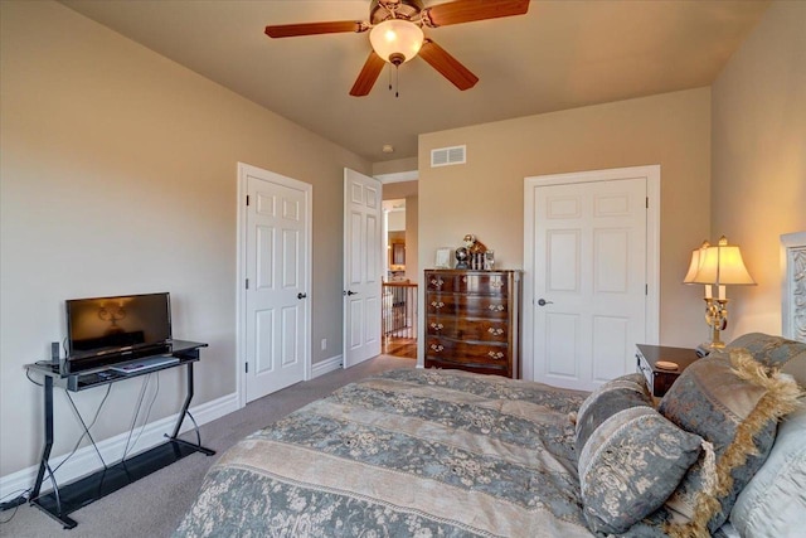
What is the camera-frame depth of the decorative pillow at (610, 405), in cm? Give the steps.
Opposite edges: (576, 429), (647, 383)
Actual span parallel to the image plane ≈ 29.1 cm
Apparent span = sqrt((647 - 576)^2 + (429 - 383)^2) = 85 px
Focal length ≈ 370 px
Distance = focal length * actual span / apparent span = 370 * 29.1 / 85 = 126.7 cm
